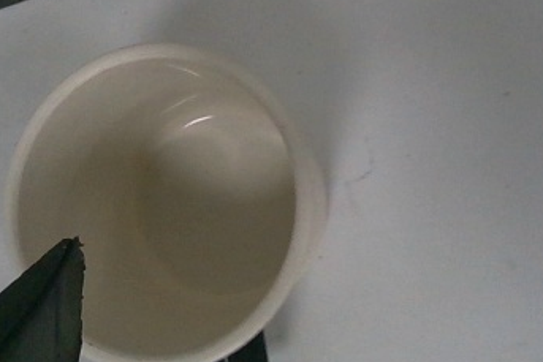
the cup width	92 mm
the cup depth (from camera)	266 mm
